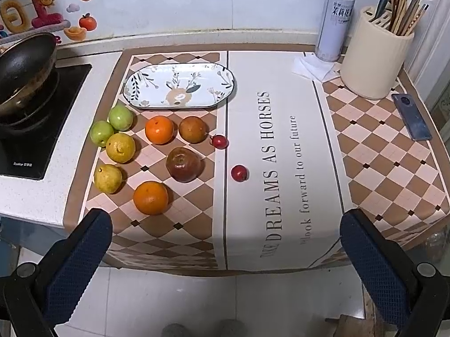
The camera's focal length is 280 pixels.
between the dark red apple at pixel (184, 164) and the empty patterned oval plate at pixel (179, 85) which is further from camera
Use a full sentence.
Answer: Depth comparison of the dark red apple at pixel (184, 164) and the empty patterned oval plate at pixel (179, 85): the farther is the empty patterned oval plate.
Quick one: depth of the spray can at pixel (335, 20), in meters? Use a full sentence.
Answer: Along the camera's viewing axis, the spray can at pixel (335, 20) is 0.635 meters out.
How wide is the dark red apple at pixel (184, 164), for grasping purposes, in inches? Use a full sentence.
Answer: The dark red apple at pixel (184, 164) measures 2.7 inches across.
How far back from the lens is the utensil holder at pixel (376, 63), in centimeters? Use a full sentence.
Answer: The utensil holder at pixel (376, 63) sits 56.6 centimeters from the camera.
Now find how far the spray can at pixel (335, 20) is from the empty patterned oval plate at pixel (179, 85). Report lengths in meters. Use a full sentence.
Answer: A straight line from the empty patterned oval plate at pixel (179, 85) to the spray can at pixel (335, 20) would be 0.439 meters long.
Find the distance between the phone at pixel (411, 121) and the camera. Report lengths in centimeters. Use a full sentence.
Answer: The estimated depth of the phone at pixel (411, 121) from the camera is 59.4 centimeters.
